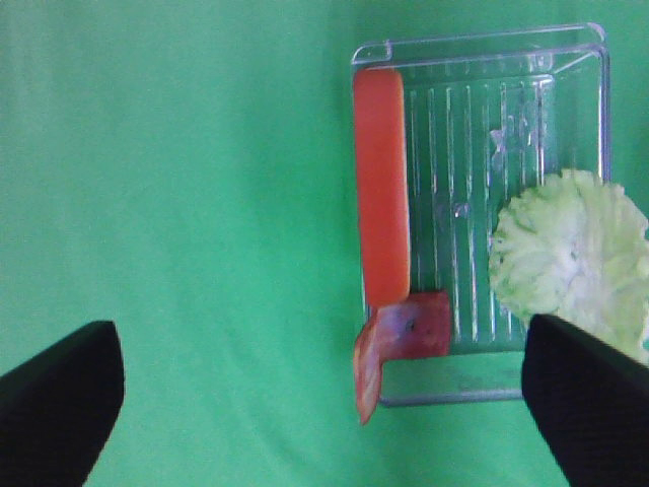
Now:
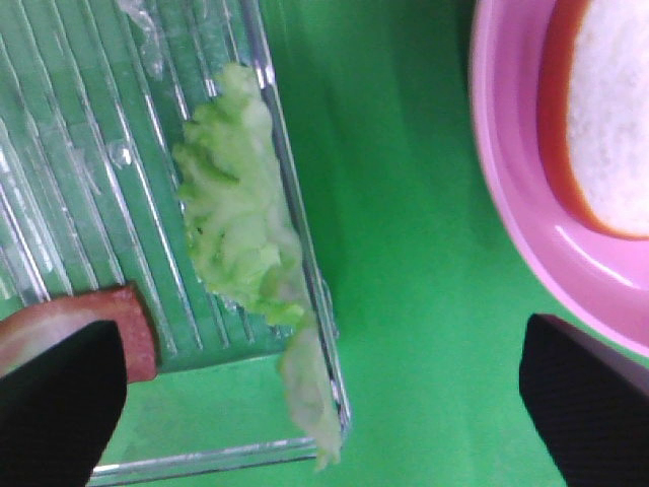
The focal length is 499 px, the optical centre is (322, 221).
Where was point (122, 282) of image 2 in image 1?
[438, 288]
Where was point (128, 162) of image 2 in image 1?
[465, 216]
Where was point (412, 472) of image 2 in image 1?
hidden
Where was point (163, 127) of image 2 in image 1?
[493, 198]
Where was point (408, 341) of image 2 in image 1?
hidden
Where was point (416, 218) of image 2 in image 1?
hidden
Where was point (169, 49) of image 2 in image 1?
[507, 158]
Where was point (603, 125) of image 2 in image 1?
out of view
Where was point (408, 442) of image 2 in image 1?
hidden
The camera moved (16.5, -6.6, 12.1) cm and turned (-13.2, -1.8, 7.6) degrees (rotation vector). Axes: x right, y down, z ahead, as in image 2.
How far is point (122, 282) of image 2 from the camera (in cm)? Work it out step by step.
Match in image 1: (438, 288)
Lens distortion: small
Without the rotation = (438, 288) rotated by (13.2, 1.8, -7.6) degrees = (455, 156)
Disparity in x = 455 - 122 = 333 px
Pixels from centre = 455 - 322 = 133 px
Depth = (focal length * move right - pixels from centre * move ahead) / disparity = (499 * 16.5 - 133 * 12.1) / 333 = (8233.5 - 1609.3) / 333 = 6624.2 / 333 = 19.9 cm
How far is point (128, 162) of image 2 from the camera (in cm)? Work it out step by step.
Match in image 1: (465, 216)
Lens distortion: small
Without the rotation = (465, 216) rotated by (13.2, 1.8, -7.6) degrees = (478, 77)
Disparity in x = 478 - 128 = 350 px
Pixels from centre = 478 - 322 = 156 px
Depth = (focal length * move right - pixels from centre * move ahead) / disparity = (499 * 16.5 - 156 * 12.1) / 350 = (8233.5 - 1887.6) / 350 = 6345.9 / 350 = 18.1 cm
